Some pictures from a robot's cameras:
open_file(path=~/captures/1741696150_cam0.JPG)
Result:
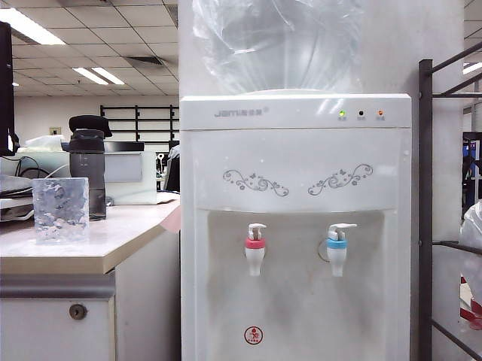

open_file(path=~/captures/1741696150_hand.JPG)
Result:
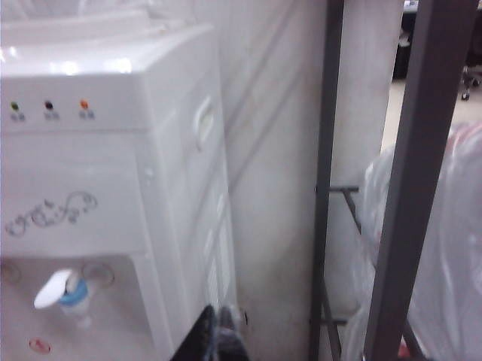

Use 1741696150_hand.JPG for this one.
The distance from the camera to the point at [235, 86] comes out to 20 in.
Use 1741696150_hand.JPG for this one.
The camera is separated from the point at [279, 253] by 26 in.
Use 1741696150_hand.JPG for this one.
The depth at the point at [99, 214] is 10 in.
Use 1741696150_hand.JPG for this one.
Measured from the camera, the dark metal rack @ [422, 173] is 7 in away.
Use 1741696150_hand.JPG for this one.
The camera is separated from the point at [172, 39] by 12 in.
